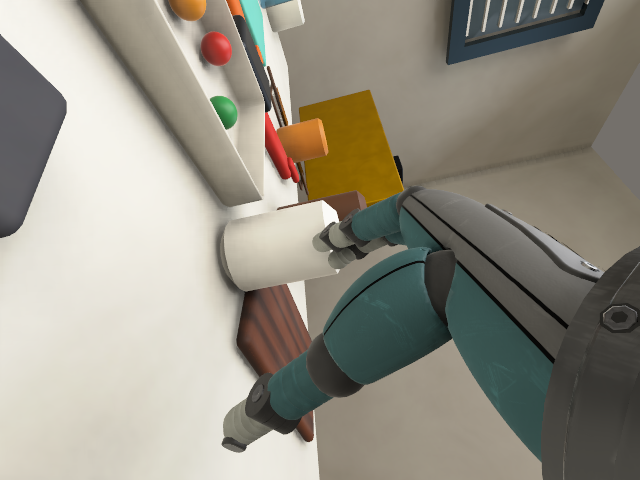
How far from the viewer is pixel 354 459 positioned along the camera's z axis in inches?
52.92

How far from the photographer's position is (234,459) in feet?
0.672

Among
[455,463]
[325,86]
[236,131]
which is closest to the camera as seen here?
[236,131]

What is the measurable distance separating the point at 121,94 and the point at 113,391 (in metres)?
0.141

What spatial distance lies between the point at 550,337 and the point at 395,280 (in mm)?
33

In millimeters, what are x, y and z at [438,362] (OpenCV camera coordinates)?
(534, 552, 1480)

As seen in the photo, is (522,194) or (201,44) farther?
(522,194)

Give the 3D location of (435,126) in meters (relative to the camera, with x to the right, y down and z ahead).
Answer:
(0.611, -0.601, 1.738)

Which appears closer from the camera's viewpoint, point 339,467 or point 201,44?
point 201,44

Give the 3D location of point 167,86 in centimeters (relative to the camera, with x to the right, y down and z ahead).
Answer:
(-8.5, -8.6, 18.3)

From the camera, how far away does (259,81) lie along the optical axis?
0.355 metres

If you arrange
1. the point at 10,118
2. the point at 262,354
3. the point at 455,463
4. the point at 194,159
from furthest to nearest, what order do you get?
1. the point at 455,463
2. the point at 262,354
3. the point at 194,159
4. the point at 10,118

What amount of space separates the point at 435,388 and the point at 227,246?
146.5 cm

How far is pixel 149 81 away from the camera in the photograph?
0.590ft

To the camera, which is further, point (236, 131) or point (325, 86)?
point (325, 86)

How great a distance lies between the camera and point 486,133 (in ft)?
5.931

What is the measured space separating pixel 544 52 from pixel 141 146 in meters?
1.875

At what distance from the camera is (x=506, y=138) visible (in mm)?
1850

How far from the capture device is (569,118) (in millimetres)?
1780

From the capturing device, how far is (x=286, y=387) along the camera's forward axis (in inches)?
3.81

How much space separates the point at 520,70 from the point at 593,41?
0.983ft

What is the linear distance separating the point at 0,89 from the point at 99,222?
2.63 inches

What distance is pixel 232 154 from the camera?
0.225m
